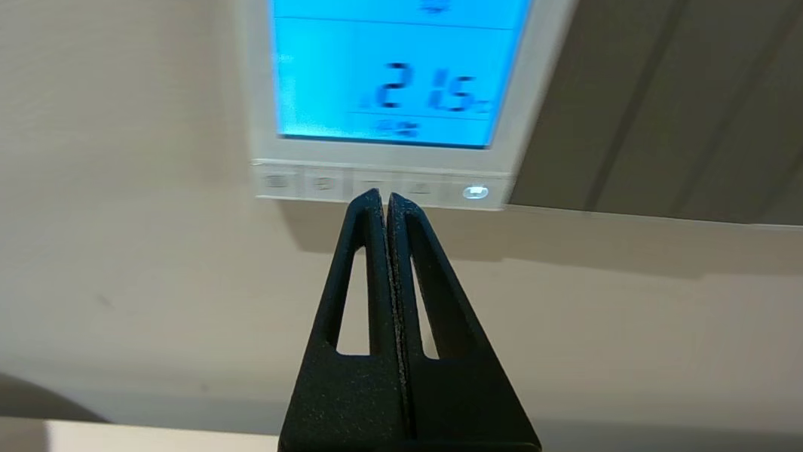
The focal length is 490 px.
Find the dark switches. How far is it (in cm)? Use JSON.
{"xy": [421, 189], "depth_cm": 16.5}
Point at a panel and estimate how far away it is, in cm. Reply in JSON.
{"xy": [390, 59], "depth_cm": 13.5}
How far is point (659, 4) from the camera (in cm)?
12.5
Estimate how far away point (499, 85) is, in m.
0.139
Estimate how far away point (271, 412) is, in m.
0.329
